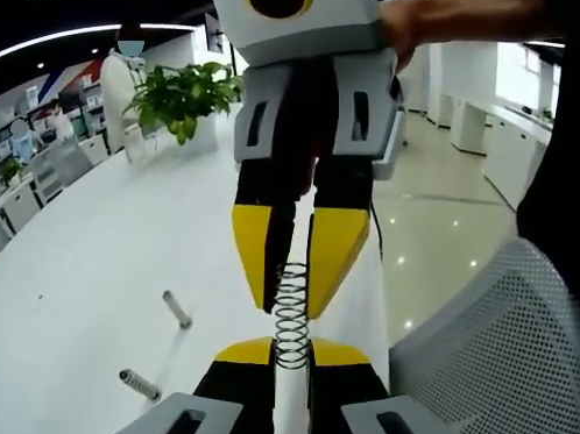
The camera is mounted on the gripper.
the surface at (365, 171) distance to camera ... 9.3 cm
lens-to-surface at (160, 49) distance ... 441.9 cm
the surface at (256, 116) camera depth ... 11.9 cm
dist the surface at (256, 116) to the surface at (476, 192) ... 263.9 cm
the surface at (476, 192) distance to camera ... 194.8 cm
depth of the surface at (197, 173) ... 62.7 cm
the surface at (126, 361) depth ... 20.6 cm
